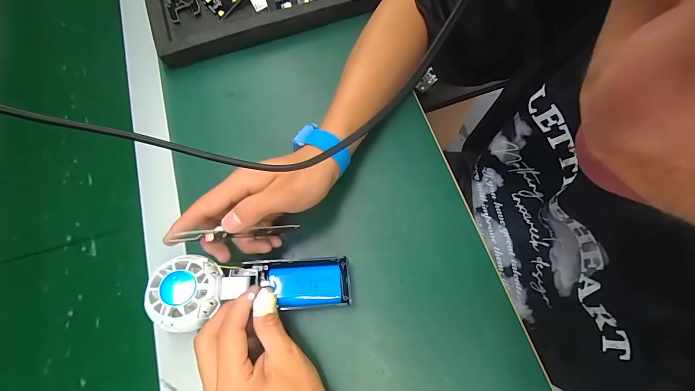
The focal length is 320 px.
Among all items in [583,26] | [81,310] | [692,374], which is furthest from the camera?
[81,310]

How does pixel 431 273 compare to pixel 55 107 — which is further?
pixel 55 107

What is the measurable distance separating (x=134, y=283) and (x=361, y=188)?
9.98 inches

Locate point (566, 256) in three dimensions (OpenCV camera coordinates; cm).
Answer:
(20.4, 5.7, 29.5)

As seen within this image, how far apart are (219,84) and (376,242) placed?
10.63 inches

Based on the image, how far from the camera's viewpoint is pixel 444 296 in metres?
0.318

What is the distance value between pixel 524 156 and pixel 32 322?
529 mm

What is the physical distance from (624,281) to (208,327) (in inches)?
12.50

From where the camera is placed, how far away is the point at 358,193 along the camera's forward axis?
0.328m

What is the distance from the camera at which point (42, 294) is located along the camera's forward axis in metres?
0.326

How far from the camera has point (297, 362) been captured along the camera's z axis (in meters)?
0.242

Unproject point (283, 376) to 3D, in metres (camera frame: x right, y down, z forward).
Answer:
(-0.047, 0.131, 0.230)

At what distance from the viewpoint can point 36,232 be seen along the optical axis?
1.124 ft

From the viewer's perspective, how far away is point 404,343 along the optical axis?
30.1 cm

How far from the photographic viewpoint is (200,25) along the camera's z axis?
41.4cm

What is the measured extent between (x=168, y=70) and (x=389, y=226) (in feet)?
1.084

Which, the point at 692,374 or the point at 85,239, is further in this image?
the point at 85,239

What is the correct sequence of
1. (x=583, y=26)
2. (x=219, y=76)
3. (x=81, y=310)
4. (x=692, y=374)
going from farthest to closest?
1. (x=219, y=76)
2. (x=81, y=310)
3. (x=583, y=26)
4. (x=692, y=374)

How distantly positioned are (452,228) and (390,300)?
9.8cm

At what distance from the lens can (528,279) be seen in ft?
1.124

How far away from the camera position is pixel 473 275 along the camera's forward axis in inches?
12.73

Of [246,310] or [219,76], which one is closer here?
[246,310]

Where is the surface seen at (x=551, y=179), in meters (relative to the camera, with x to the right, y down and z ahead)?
(0.200, -0.016, 0.310)
